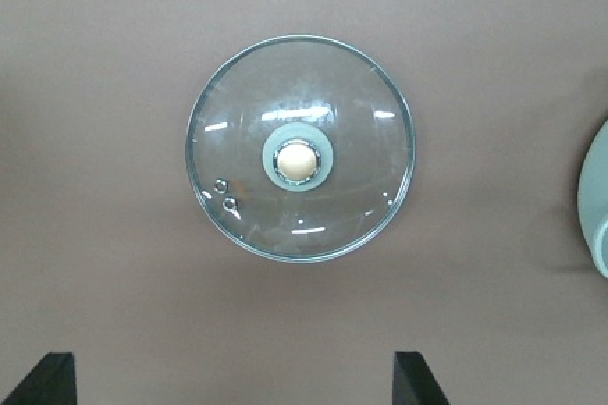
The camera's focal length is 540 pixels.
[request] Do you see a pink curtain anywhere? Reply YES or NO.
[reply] NO
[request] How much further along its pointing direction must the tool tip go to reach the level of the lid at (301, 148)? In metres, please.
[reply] roughly 0.374 metres
